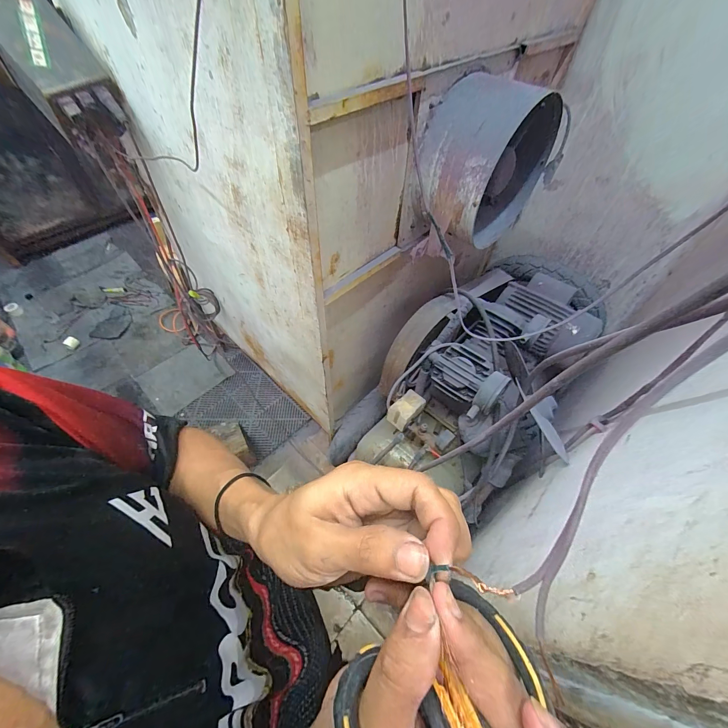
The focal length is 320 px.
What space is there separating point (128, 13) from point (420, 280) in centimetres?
81.7

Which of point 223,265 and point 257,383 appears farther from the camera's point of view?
point 257,383

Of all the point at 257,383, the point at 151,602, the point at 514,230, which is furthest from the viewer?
the point at 257,383

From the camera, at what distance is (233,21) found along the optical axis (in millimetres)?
424

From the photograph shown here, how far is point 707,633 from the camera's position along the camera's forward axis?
19.4cm

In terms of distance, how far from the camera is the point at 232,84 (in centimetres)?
49.0

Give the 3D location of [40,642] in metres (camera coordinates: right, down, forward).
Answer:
(-0.123, 0.106, 0.123)

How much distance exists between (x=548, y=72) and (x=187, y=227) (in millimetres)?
1095

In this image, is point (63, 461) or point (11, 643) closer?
point (11, 643)

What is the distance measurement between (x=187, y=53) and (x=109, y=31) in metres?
0.362

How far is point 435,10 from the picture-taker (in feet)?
1.679

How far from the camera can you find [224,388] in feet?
5.378

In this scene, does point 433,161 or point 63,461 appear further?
point 433,161

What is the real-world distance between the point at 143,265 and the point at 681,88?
2.806 metres

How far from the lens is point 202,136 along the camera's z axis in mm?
625

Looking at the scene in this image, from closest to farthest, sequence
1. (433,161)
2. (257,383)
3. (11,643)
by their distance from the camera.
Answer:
(11,643)
(433,161)
(257,383)

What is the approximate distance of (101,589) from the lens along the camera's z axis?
0.541 feet

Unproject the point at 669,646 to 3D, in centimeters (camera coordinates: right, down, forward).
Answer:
(19.6, 18.1, 20.8)

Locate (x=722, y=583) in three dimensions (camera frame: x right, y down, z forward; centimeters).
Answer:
(22.8, 13.9, 20.6)

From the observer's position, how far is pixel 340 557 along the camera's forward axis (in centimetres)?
16.2

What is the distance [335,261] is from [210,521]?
530 millimetres

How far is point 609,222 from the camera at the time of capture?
3.537 feet

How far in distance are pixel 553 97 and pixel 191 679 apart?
91.7 centimetres
